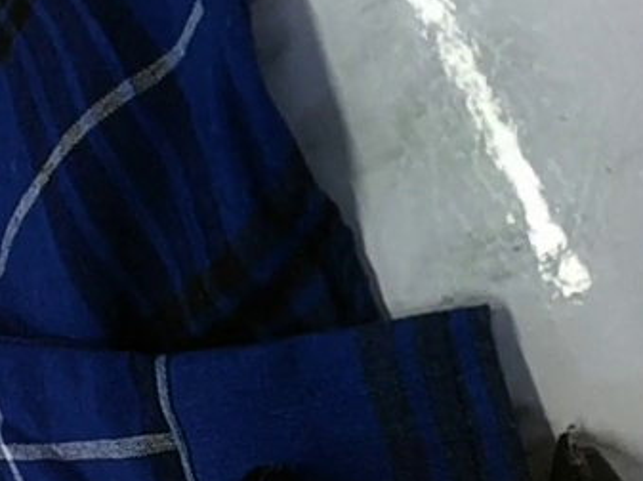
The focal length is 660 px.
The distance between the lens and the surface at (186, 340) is 11.0 cm.
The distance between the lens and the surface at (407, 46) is 10.3 cm.
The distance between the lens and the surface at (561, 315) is 9.6 cm.
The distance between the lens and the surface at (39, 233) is 12.1 cm.
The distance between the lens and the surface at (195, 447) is 10.5 cm.
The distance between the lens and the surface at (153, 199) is 11.2 cm.
